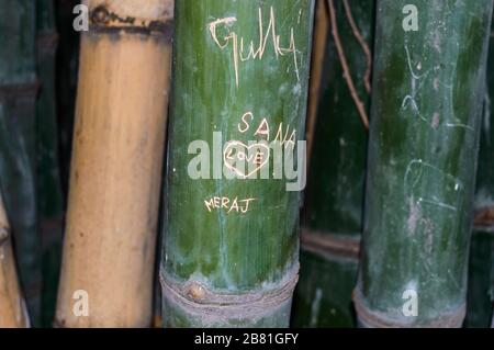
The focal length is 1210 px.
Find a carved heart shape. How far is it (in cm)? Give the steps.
Location: (245, 157)
Edge pixels: (223, 157), (268, 158)
Apparent size = √((268 − 223)² + (158 − 157)²) = 45 px
Actual size ≈ 3.7 cm
Depth = focal length × actual size / apparent size = 1210 × 3.7 / 45 = 99.5 cm
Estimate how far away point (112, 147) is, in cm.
115.3
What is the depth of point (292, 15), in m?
0.983
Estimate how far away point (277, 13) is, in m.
0.974
